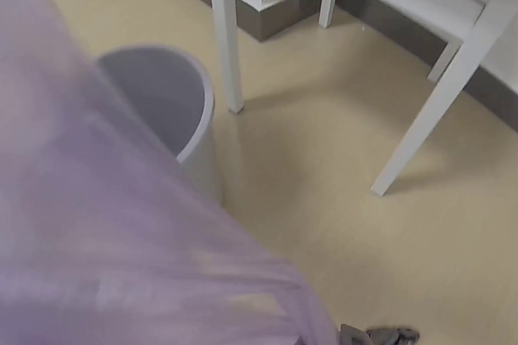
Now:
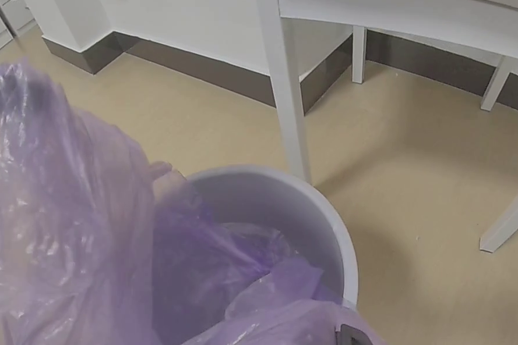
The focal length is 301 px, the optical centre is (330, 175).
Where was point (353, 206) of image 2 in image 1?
[273, 123]
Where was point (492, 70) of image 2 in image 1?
[444, 45]
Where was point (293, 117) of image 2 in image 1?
[225, 26]
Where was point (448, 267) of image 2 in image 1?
[334, 196]
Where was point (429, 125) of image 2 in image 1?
[371, 78]
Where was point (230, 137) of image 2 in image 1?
[193, 45]
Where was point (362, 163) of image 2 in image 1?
[295, 92]
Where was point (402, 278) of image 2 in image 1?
[290, 192]
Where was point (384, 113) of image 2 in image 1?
[334, 58]
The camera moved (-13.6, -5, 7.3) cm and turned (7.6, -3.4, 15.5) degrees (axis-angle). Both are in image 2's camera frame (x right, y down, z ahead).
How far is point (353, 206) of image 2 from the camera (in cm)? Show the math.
Match in image 1: (273, 123)
Lens distortion: small
Corrected for the turn = (273, 123) rotated by (-7.6, 3.4, -15.5) degrees = (285, 178)
Parallax in x = 285 − 353 = -68 px
Pixels from centre = 285 − 330 = -45 px
Depth = (focal length × move right − pixels from centre × move ahead) / parallax = (301 × (-13.6) − (-45) × 7.3) / (-68) = (-4093.6 − (-328.5)) / (-68) = -3765.1 / (-68) = 55.4 cm
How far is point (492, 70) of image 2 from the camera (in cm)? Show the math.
Match in image 1: (444, 45)
Lens distortion: too large to triangulate
Depth by eye ≈ 64.1 cm
